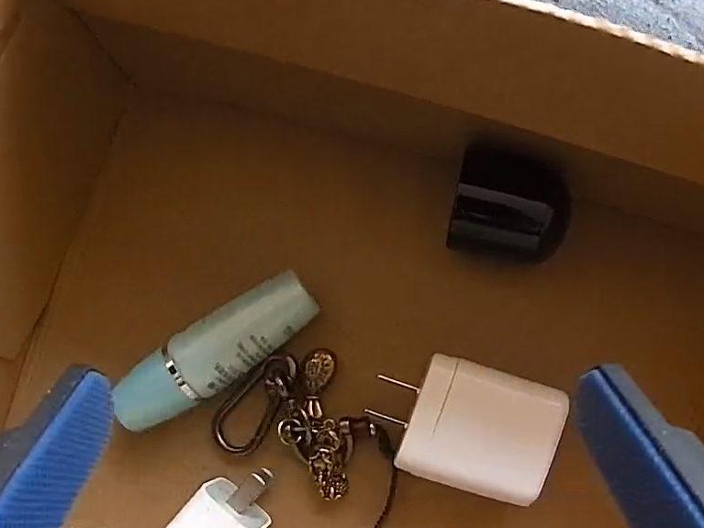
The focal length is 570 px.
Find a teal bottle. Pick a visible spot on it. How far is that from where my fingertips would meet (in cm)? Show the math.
Where the fingertips would meet: pixel (353, 362), depth ≈ 12.9 cm
Teal bottle: pixel (211, 365), depth ≈ 18.9 cm
Forward = object depth - fingertip depth = 18.9 - 12.9 = 6.0 cm
Right of the fingertips ≈ -4.9 cm
Down from the fingertips ≈ 1.9 cm
Distance = sqrt(forward^2 + right^2 + down^2) = sqrt(6.0^2 + (-4.9)^2 + 1.9^2) = 8.0 cm
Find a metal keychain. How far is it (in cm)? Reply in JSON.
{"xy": [308, 419], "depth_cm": 19.9}
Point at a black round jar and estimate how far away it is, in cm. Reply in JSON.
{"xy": [504, 209], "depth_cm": 18.6}
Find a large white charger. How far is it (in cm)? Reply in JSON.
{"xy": [479, 429], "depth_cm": 17.1}
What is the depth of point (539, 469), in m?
0.16
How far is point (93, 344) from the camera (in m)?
0.22
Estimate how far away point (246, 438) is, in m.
0.20
